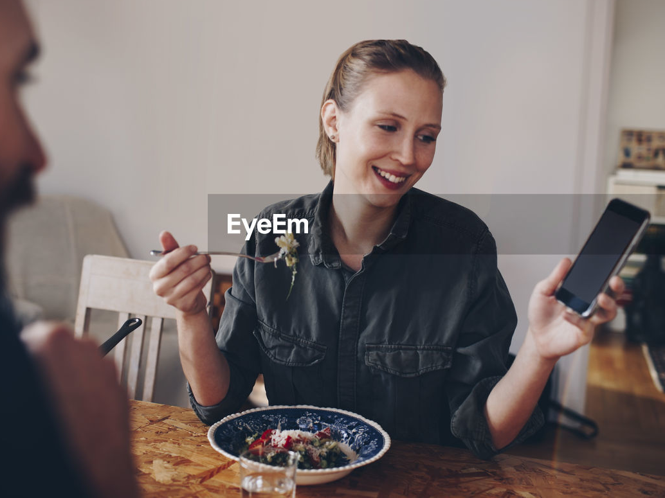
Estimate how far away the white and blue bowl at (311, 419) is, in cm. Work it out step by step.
Endpoints: (210, 445), (390, 445)
True size: about 28.1 cm
Size in the image = 390 - 210 = 180 px
Focal length: about 620 px
Depth = focal length * true size / size in the image = 620 * 28.1 / 180 = 96.8 cm
